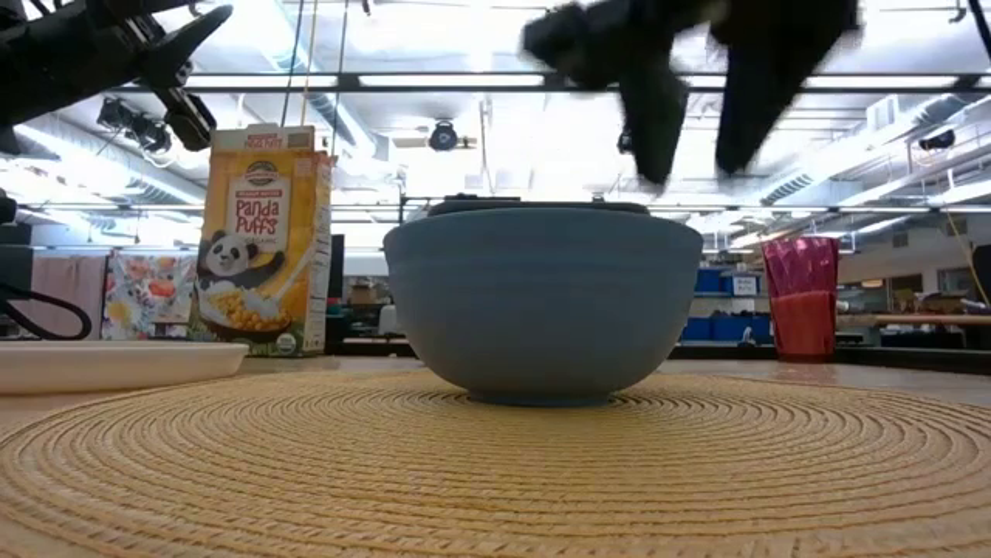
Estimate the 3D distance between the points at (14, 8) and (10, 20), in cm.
1.1
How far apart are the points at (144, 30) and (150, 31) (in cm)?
0.7
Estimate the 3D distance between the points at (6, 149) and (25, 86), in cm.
5.6
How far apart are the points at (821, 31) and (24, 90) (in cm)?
50.2
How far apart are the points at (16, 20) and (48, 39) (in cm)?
7.1
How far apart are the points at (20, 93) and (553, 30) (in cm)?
39.7
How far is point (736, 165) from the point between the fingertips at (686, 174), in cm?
2.0
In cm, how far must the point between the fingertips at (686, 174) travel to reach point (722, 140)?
2.0
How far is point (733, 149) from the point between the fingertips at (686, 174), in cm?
2.2
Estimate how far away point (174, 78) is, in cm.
39.1
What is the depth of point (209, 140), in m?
0.429
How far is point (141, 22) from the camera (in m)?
0.436
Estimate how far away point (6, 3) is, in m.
0.382
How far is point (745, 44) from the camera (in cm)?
18.0
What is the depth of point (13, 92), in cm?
36.8
